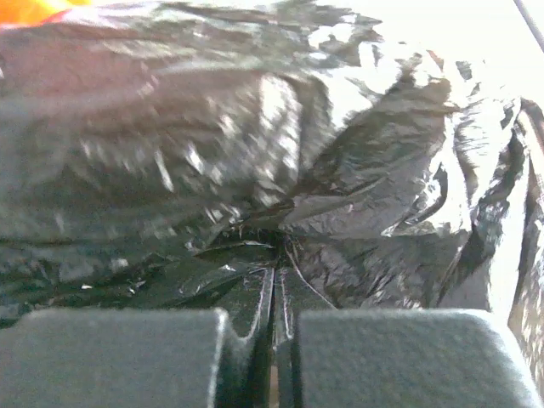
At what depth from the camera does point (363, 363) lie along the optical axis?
0.102 feet

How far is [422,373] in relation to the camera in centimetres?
3.1

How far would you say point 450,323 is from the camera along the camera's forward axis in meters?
0.03

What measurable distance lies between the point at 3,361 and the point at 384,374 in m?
0.03

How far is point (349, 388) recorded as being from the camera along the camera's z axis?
3.0 cm

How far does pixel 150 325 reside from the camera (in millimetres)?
34

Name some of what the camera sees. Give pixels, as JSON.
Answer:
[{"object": "trash bag", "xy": [276, 153]}]

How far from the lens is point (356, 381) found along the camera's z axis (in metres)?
0.03

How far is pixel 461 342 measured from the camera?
3.2 cm

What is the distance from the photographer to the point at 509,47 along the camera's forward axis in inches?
27.48

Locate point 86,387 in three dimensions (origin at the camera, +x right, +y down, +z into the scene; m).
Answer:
(-0.016, 0.015, 0.030)

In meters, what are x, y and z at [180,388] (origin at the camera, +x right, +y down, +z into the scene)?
(-0.008, 0.015, 0.030)
